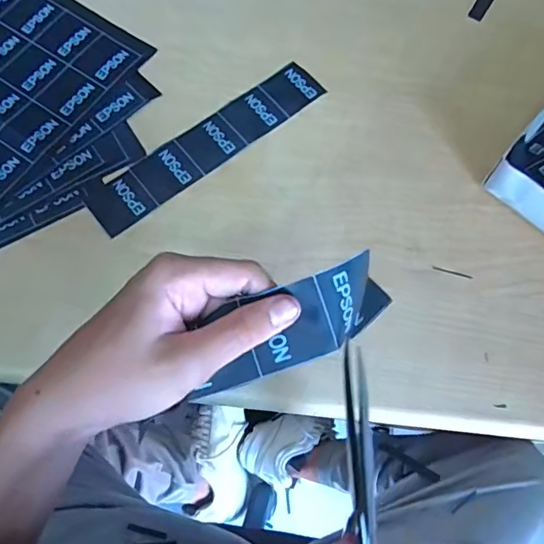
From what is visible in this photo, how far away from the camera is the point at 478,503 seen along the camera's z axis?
1.888ft

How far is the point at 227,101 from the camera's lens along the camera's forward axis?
1.267 feet

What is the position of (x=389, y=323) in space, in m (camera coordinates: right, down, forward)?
(0.078, 0.034, 0.330)

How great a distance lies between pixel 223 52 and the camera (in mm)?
401

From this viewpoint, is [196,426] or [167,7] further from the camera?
[196,426]

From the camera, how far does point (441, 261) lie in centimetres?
33.8

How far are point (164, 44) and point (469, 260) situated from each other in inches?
11.49

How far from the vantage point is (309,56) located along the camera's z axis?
400 mm

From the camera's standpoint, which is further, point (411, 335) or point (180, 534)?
point (180, 534)

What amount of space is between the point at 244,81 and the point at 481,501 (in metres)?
0.526

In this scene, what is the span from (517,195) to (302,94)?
176 mm

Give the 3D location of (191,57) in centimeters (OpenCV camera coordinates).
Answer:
(-6.5, -17.2, 40.1)

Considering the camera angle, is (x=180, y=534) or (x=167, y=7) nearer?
(x=167, y=7)

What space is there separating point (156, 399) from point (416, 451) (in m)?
0.589

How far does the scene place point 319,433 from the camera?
87.2 cm

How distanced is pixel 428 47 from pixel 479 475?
0.481 m

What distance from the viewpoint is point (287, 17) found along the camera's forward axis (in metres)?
0.412

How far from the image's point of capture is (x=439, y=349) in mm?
323

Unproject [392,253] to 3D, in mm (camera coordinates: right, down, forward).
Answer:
(83, -13, 339)

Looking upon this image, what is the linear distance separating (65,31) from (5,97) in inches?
2.92

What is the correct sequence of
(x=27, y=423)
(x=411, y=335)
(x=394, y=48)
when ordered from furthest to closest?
(x=394, y=48) > (x=411, y=335) > (x=27, y=423)

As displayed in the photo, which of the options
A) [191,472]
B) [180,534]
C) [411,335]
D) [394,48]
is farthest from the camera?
[191,472]

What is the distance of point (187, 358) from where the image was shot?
0.223m
